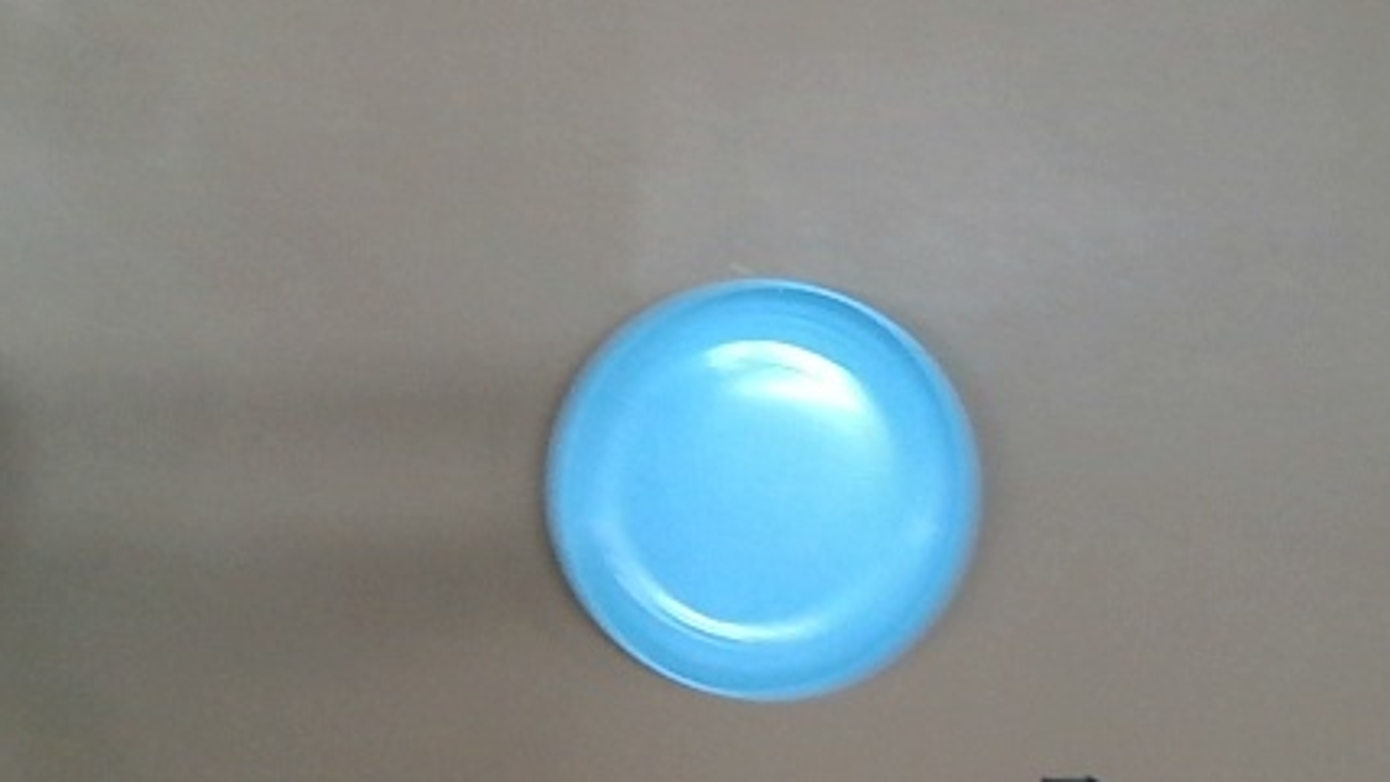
the plate at (761, 452) how wide
Measure in centimeters. Tell me briefly.
Answer: Around 20.2 cm across.
Distance of the plate at (761, 452) from the lens in centimeters? Tell me briefly.
Answer: The camera is 60.1 cm from the plate at (761, 452).
